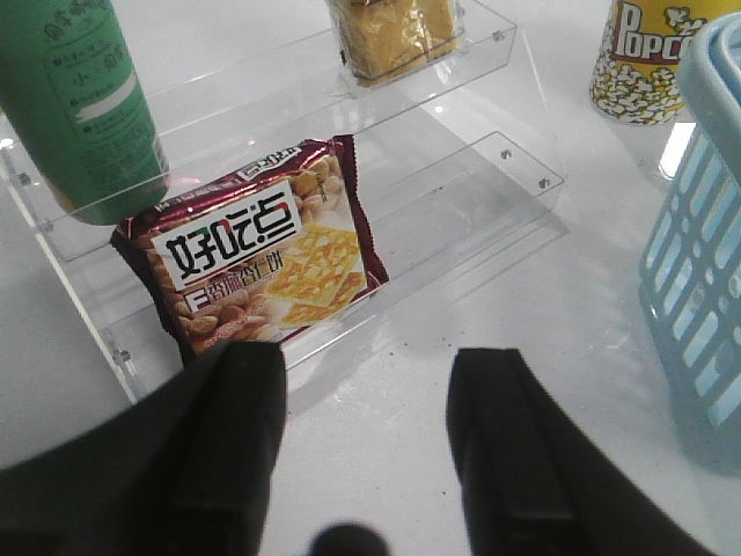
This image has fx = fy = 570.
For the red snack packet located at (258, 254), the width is 13cm.
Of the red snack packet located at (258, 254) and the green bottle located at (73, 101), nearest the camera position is the green bottle.
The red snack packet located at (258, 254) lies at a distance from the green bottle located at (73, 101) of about 12cm.
